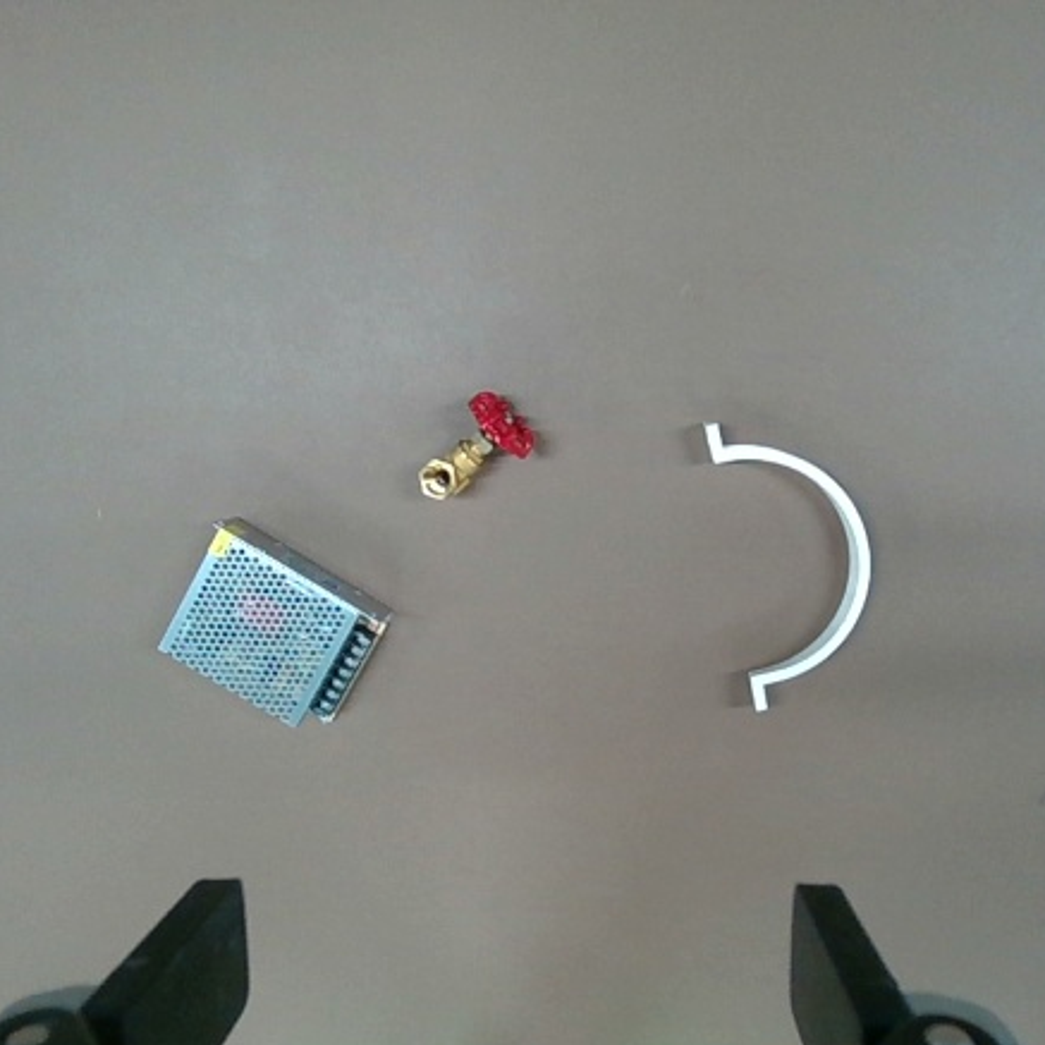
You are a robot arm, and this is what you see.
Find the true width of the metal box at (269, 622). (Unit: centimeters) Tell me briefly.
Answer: The width of the metal box at (269, 622) is 12.7 cm.
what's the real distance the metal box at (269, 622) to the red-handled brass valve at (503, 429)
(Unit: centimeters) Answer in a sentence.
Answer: The distance separating the metal box at (269, 622) and the red-handled brass valve at (503, 429) is roughly 21.1 cm.
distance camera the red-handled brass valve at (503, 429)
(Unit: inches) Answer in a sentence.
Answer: The red-handled brass valve at (503, 429) has a depth from the camera of 23.1 in.
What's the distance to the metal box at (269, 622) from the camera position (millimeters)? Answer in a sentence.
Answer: The distance from the camera to the metal box at (269, 622) is 632 mm.
